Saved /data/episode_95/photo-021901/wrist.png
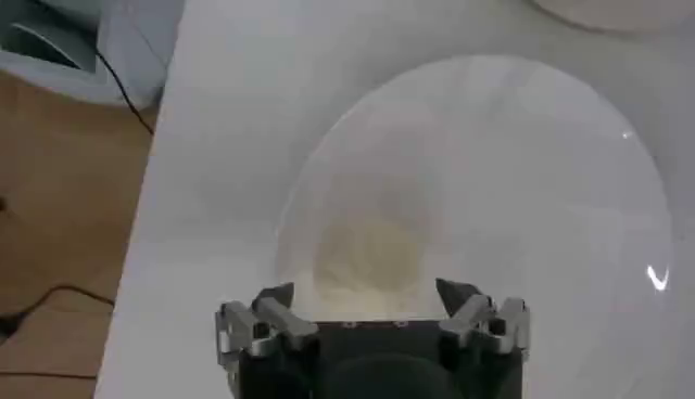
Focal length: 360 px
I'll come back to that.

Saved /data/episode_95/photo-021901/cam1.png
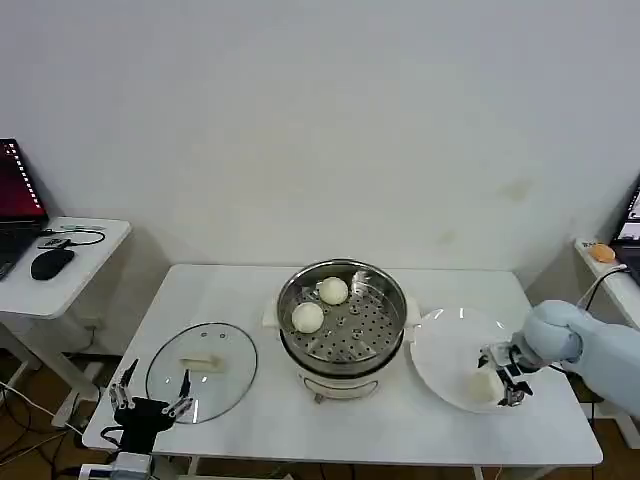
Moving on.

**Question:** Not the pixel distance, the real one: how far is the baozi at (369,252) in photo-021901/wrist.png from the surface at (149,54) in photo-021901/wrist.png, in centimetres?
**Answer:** 68.0cm

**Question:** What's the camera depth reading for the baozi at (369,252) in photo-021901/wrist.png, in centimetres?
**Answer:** 26.2cm

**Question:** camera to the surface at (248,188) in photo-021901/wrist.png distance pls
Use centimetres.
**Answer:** 25.1cm

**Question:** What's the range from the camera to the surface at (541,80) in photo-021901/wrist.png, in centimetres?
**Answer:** 24.8cm

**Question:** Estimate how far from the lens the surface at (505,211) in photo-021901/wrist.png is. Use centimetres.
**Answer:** 27.6cm

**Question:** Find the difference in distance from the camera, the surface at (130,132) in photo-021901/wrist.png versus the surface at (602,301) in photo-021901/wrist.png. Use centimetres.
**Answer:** 52.6cm

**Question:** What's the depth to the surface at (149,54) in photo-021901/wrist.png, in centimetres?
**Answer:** 69.2cm

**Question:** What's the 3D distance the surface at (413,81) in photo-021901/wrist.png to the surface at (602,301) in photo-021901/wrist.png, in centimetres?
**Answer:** 24.1cm

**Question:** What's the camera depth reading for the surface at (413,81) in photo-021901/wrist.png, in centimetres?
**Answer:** 23.5cm

